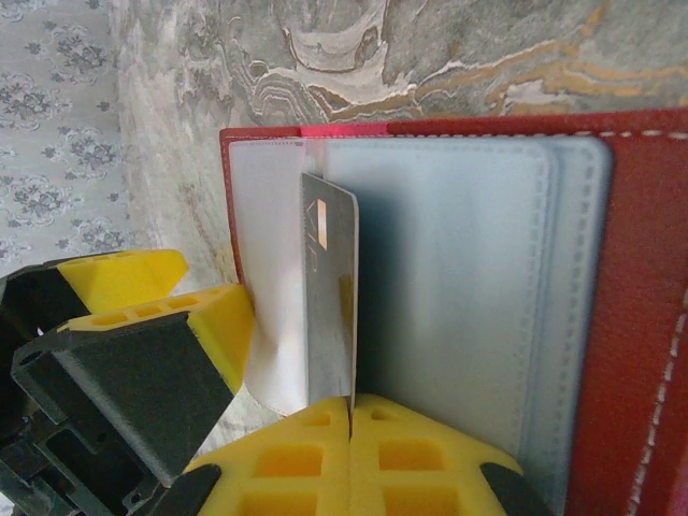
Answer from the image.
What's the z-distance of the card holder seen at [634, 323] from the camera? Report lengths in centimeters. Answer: Around 5.4 centimeters.
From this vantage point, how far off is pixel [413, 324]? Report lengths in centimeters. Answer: Around 8.3 centimeters.
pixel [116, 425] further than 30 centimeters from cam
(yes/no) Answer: No.
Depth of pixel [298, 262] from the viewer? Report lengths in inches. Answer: Around 5.0 inches.
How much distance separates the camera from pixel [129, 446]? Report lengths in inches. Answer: Around 5.2 inches.
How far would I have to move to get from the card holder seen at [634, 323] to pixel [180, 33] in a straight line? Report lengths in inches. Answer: Around 10.0 inches.
